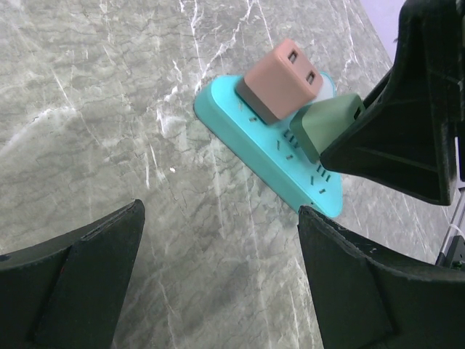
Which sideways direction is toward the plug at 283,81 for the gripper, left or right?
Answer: Right
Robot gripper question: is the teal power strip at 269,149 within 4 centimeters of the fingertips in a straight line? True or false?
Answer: False
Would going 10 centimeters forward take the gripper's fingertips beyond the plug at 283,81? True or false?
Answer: True
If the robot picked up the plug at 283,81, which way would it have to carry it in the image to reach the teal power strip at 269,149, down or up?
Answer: Down
